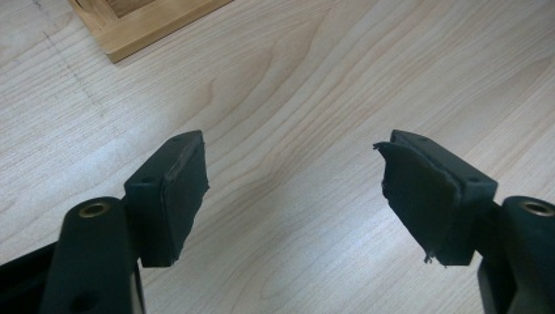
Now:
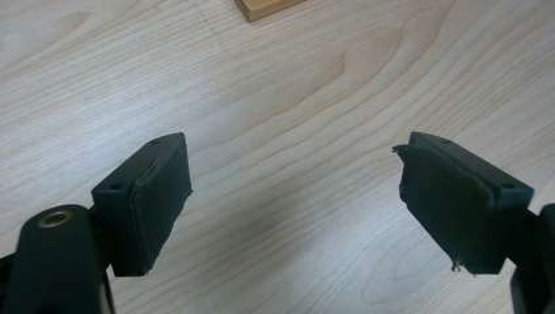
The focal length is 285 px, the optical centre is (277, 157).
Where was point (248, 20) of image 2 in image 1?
[111, 61]
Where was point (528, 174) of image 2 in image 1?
hidden
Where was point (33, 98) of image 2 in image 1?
out of view
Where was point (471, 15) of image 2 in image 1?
[345, 25]
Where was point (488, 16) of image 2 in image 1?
[362, 24]
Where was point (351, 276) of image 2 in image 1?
[218, 302]
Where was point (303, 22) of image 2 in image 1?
[169, 56]
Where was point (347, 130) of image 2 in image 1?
[214, 159]
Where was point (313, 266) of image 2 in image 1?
[180, 296]
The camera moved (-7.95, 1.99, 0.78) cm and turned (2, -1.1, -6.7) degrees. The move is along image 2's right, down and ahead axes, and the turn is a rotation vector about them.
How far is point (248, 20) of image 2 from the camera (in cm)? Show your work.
Match in image 1: (111, 61)
Lens distortion: small
With the camera's turn undone = (111, 61) rotated by (-2, 1.1, 6.7) degrees = (132, 55)
Shift in x = 132 - 248 = -116 px
Pixels from centre = 132 - 277 = -145 px
Depth = (focal length * move right - pixels from centre * move ahead) / shift = (285 * (-7.95) - (-145) * 0.78) / (-116) = (-2265.75 - (-113.1)) / (-116) = -2152.65 / (-116) = 18.6 cm
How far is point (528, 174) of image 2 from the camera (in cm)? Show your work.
Match in image 1: hidden, so can't triangulate
Estimated depth ≈ 18.2 cm
